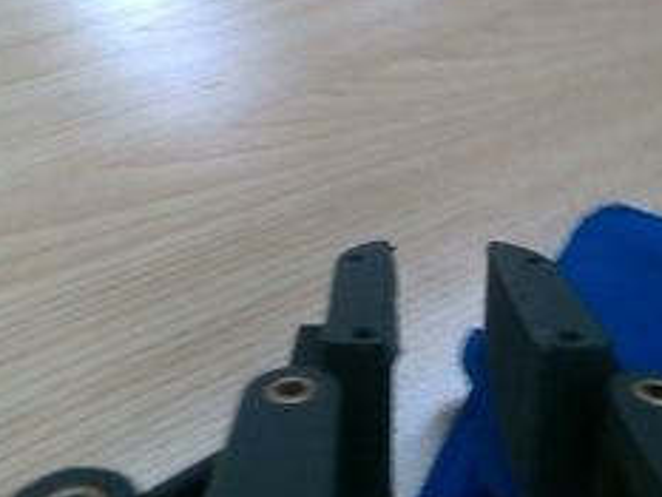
**Question:** distance from camera to the spot at pixel 345,166? Use centimetres. Roughly is fine.
**Answer:** 17 centimeters.

**Question:** does the camera sit more than 12 centimeters from the spot at pixel 637,38
True or false?
**Answer:** True.

**Question:** Estimate the camera's range to the spot at pixel 424,140. Use centimetres. Roughly is fine.
**Answer:** 17 centimeters.

**Question:** the depth at the spot at pixel 149,117? Use centimetres. Roughly is fine.
**Answer:** 18 centimeters.

**Question:** How do the spot at pixel 120,32 and the spot at pixel 58,416 compare, which is closer to the camera?
**Answer:** The spot at pixel 58,416.

**Question:** What's the camera depth reading for the spot at pixel 288,120? Use centimetres. Roughly is fine.
**Answer:** 18 centimeters.

